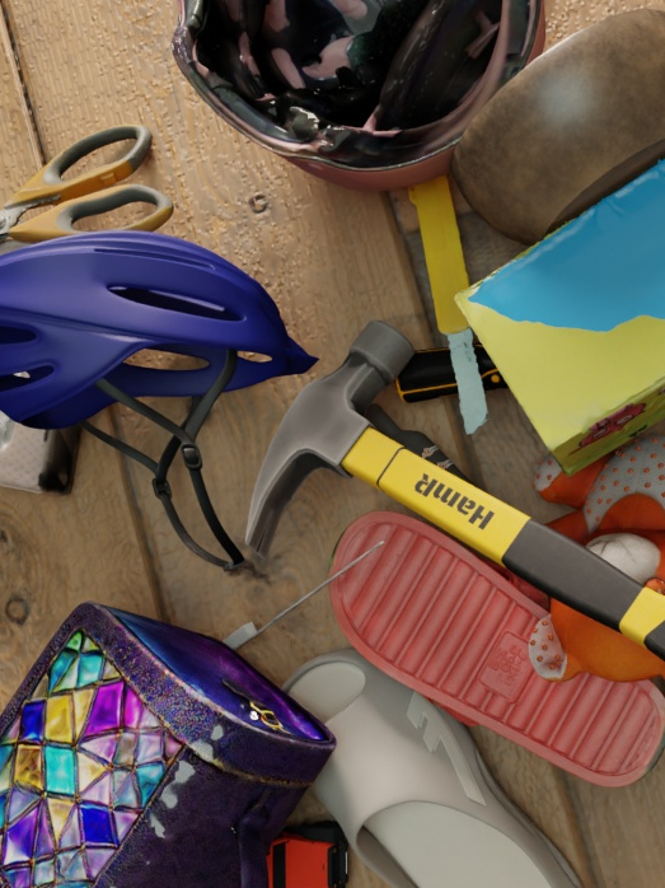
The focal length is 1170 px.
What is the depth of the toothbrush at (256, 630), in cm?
77.7
